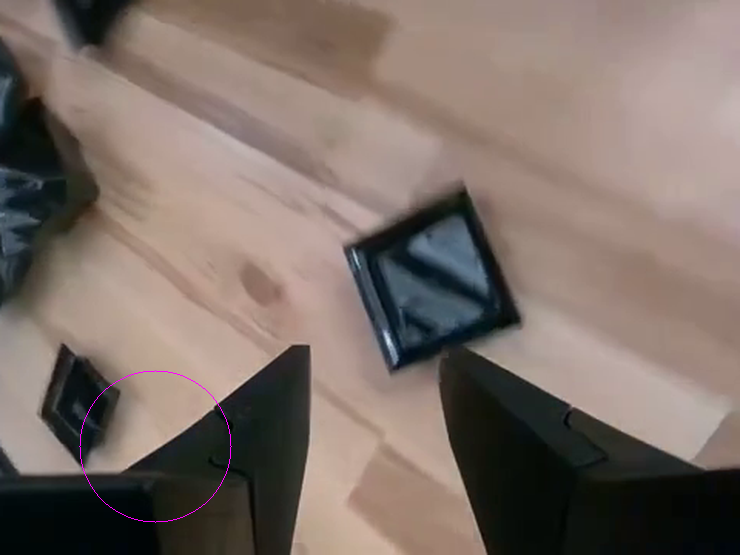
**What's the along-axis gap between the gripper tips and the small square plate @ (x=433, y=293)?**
0.11 m.

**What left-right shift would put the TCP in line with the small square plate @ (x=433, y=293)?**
Right 0.03 m.

